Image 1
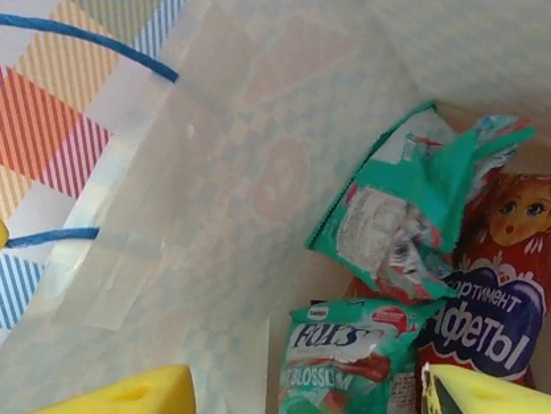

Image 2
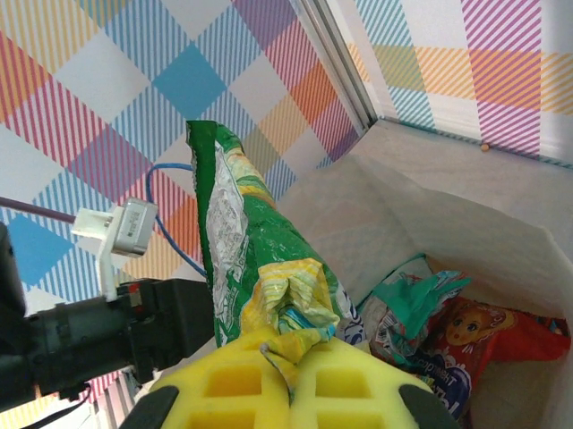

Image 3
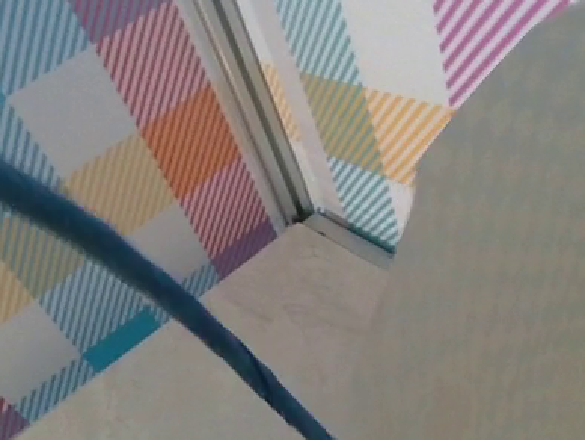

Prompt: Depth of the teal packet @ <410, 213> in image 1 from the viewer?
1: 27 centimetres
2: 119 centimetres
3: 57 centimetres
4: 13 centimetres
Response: 1

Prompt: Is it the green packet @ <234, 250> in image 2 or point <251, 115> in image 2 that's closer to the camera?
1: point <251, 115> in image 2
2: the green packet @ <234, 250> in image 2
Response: 2

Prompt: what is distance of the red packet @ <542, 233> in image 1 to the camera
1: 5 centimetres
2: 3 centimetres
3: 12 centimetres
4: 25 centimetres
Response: 4

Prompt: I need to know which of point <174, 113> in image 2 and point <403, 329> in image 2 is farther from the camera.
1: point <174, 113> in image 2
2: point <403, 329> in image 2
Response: 1

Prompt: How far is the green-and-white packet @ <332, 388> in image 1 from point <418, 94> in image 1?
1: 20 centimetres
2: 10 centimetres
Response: 1

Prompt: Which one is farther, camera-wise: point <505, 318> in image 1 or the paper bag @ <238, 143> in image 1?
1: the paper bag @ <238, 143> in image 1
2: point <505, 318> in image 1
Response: 1

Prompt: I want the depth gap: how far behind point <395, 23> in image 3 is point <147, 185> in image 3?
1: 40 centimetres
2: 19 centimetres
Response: 2

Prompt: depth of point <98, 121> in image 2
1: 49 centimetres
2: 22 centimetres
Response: 1

